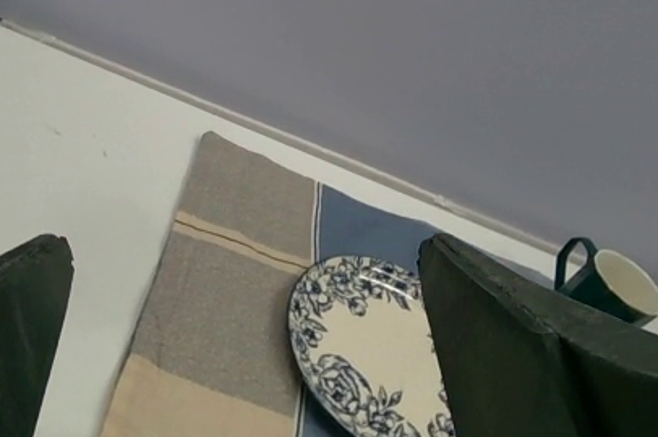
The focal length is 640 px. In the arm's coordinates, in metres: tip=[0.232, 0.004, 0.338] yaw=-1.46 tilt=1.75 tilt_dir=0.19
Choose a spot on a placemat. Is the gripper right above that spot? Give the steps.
Placemat: pixel (213, 426)
Going straight down, the gripper lands: below the picture
Offset right in the picture: about 0.097 m
Offset up in the picture: about 0.135 m
Picture right, in the arm's axes = (cos(yaw), sin(yaw)) = (cos(-1.46), sin(-1.46)) = (0.111, -0.994)
Picture up, in the arm's axes = (-sin(yaw), cos(yaw)) = (0.994, 0.111)
Move = offset right * picture right + offset up * picture up = 0.097 * (0.111, -0.994) + 0.135 * (0.994, 0.111) = (0.145, -0.081) m
Goal = tip + move = (0.232, 0.004) + (0.145, -0.081) = (0.377, -0.077) m
Length of the move = sqrt(0.145^2 + (-0.081)^2) = 0.166 m
Lined up (within 0.02 m)? 0.166 >= 0.02, so no
